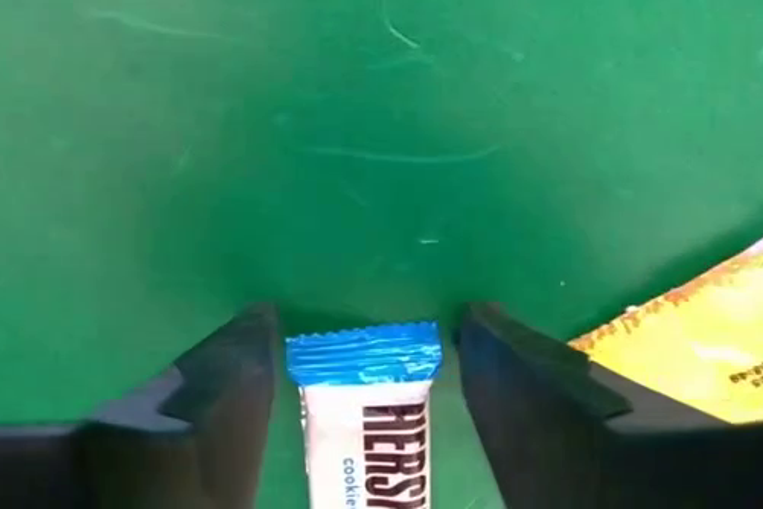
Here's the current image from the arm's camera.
<question>How big is the gap between the gripper tips and the white-and-blue candy bar? [centimeters] Just the number.</question>
<answer>2.1</answer>
<question>How far away from the fingertips is the yellow packet? [centimeters] Just the number.</question>
<answer>6.7</answer>
